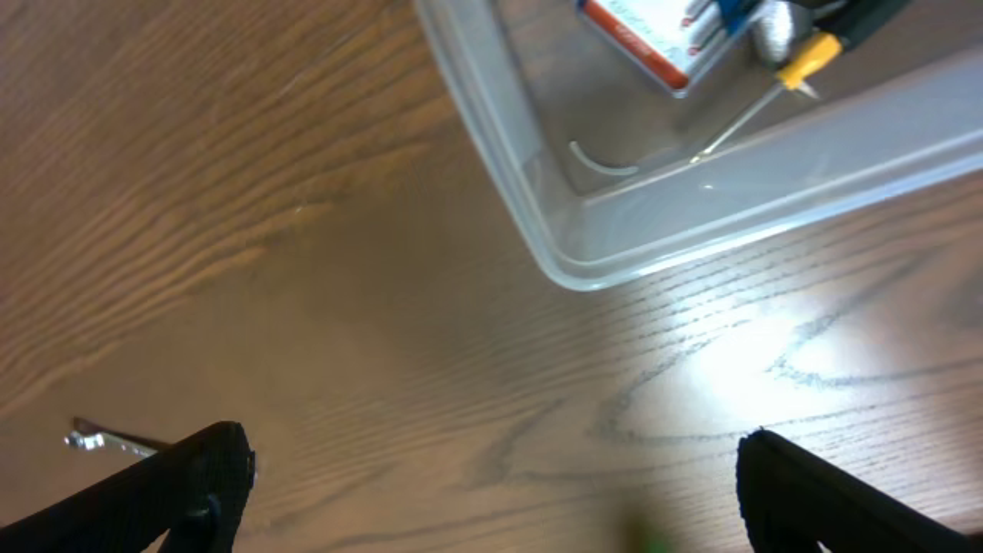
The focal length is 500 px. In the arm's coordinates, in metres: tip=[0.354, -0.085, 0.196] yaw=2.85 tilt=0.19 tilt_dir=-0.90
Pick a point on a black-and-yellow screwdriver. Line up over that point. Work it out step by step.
Black-and-yellow screwdriver: at (820, 54)
Going straight down, the gripper lands at: (536, 271)
Error right in the image ≈ 0.120 m
Error up in the image ≈ 0.085 m
Image right, in the arm's axes = (cos(yaw), sin(yaw)) = (cos(2.85), sin(2.85)) = (-0.958, 0.287)
Image up, in the arm's axes = (-sin(yaw), cos(yaw)) = (-0.287, -0.958)
Move = error right × image right + error up × image up = 0.120 × (-0.958, 0.287) + 0.085 × (-0.287, -0.958) = (-0.139, -0.047) m
Goal = tip + move = (0.354, -0.085) + (-0.139, -0.047) = (0.215, -0.132) m
Distance to move = √((-0.139)² + (-0.047)²) = 0.147 m
Lined up before the move (within 0.02 m)? 0.147 ≥ 0.02, so no
